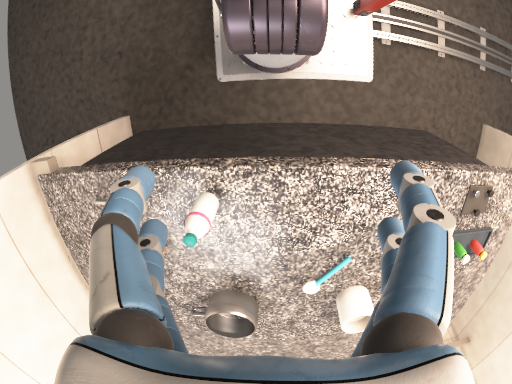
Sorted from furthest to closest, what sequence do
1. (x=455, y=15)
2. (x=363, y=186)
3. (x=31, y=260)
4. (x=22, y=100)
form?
1. (x=22, y=100)
2. (x=455, y=15)
3. (x=31, y=260)
4. (x=363, y=186)

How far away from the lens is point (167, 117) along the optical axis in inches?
54.72

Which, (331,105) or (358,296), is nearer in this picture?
(358,296)

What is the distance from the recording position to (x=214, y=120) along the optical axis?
138.5cm

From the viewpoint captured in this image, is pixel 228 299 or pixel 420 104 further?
pixel 420 104

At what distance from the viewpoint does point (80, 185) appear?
66.0 cm

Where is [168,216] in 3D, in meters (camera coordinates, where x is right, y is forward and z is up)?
(-0.257, 0.682, -0.072)

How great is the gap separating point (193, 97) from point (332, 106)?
80.8 cm

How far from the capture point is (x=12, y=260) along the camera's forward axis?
0.548 metres

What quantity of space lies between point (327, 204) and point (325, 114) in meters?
0.870

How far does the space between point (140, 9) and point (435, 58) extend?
183.3 centimetres

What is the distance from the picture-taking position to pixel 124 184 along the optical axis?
0.105 meters

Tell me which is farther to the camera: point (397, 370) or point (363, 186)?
point (363, 186)

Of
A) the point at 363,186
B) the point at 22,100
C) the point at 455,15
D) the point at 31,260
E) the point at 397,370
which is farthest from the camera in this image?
the point at 22,100

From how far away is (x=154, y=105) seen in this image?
1.357 meters

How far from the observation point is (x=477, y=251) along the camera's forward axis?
0.598 m

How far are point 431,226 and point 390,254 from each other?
0.171 feet

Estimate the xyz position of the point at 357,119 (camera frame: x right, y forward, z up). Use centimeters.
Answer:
(60.0, 131.4, 42.8)

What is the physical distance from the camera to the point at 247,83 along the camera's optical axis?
127.3 cm

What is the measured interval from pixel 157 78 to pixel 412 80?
1.544 metres

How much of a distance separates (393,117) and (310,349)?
4.536 ft

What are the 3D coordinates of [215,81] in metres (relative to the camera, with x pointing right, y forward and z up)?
(-0.230, 1.277, 0.628)

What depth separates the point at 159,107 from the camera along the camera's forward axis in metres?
1.362
